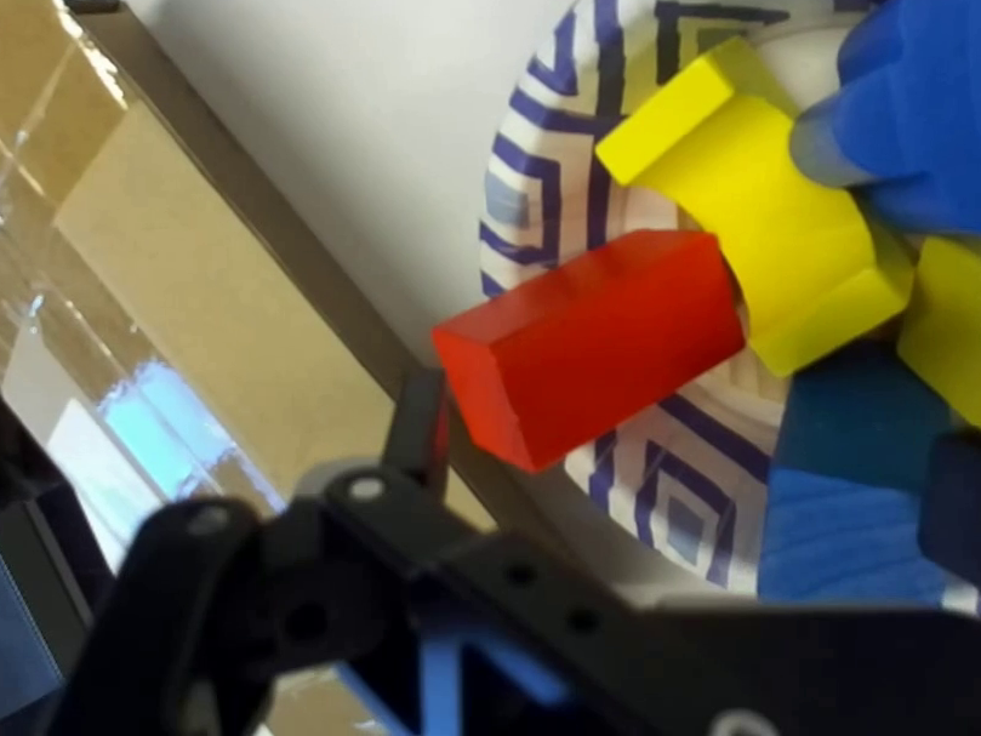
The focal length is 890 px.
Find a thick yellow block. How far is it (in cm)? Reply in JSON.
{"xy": [823, 273], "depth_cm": 16.5}
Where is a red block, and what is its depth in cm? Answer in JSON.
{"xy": [570, 352], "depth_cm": 17.1}
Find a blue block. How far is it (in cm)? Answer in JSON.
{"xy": [974, 79], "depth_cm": 13.1}
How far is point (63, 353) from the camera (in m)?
0.26
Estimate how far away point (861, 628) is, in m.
0.09
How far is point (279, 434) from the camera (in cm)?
21.7
